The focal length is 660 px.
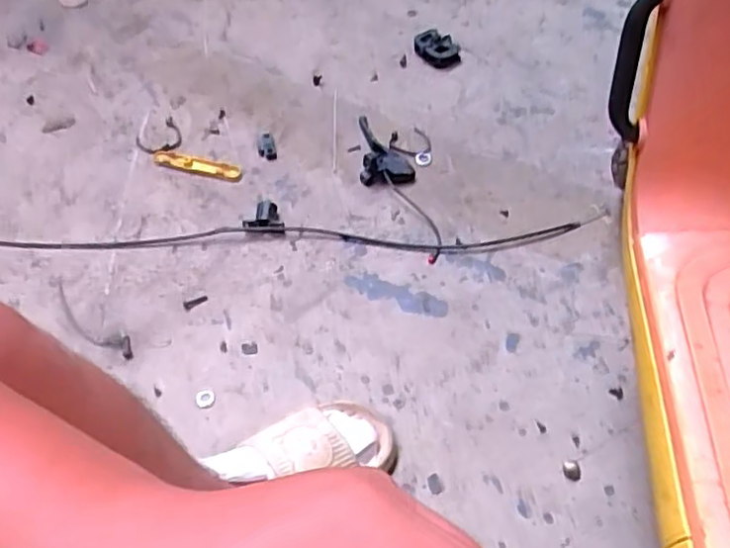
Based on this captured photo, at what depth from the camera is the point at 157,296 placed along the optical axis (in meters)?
0.939

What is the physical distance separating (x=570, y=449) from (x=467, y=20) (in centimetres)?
85.1

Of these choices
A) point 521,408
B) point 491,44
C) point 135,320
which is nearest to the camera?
point 521,408

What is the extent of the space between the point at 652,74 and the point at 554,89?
1.911ft

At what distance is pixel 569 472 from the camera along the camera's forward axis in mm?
767

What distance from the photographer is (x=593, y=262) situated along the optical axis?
0.946 m

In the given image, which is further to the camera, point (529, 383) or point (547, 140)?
point (547, 140)

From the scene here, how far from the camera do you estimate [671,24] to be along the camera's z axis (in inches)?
21.77

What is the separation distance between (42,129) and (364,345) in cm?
69.0

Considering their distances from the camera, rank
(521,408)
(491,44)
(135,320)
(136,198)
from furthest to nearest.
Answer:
1. (491,44)
2. (136,198)
3. (135,320)
4. (521,408)

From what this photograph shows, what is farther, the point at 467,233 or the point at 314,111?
the point at 314,111

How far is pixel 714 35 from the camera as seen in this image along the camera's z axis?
0.560 metres

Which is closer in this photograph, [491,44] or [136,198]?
[136,198]

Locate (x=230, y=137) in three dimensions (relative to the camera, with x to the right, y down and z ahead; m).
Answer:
(-0.223, -0.228, 1.094)

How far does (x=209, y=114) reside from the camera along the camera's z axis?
1111 millimetres

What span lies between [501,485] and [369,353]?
0.777ft

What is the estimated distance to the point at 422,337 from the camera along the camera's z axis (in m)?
0.883

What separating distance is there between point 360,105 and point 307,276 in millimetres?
336

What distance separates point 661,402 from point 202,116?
0.869 metres

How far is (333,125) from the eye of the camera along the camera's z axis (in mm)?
1075

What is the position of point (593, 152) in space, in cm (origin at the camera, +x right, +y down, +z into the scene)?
(36.9, -19.5, 105.8)

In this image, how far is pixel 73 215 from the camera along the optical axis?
104.1cm

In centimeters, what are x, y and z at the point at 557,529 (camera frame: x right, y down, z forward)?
(21.8, 28.9, 74.4)
